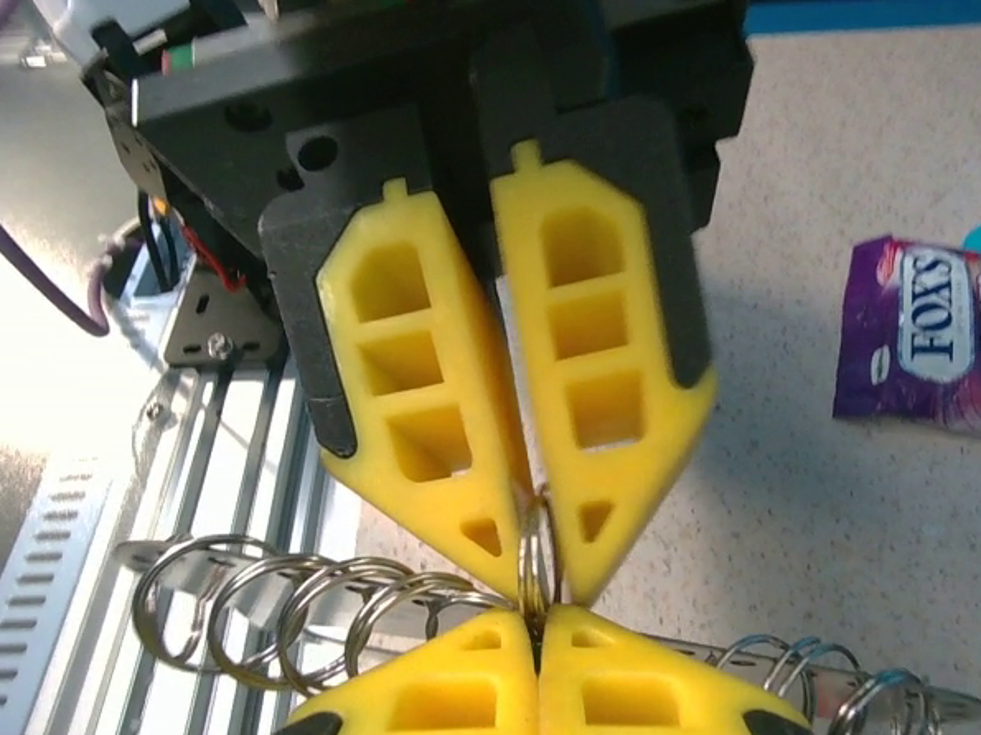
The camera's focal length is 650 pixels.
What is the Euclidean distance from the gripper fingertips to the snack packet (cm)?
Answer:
About 33.2 centimeters straight-line.
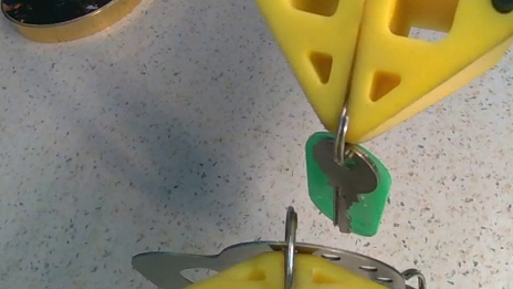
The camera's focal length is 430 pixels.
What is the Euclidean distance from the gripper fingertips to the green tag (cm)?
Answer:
About 2.4 centimeters straight-line.
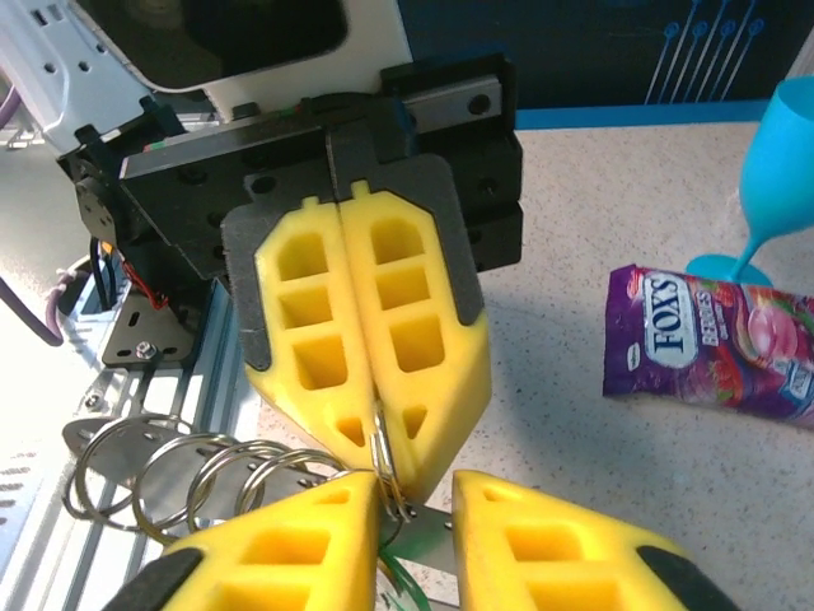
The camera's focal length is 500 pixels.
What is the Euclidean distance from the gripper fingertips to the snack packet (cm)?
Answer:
About 34.0 centimeters straight-line.
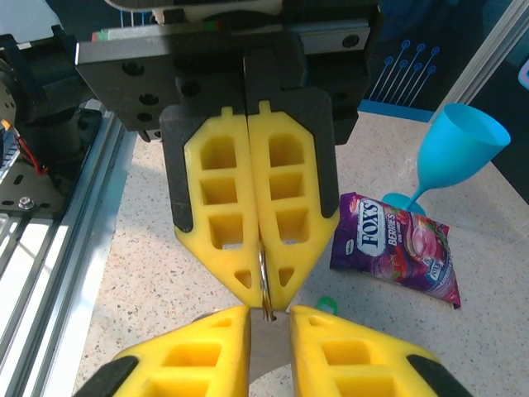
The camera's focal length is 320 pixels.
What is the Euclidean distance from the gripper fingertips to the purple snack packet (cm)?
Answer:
About 34.8 centimeters straight-line.
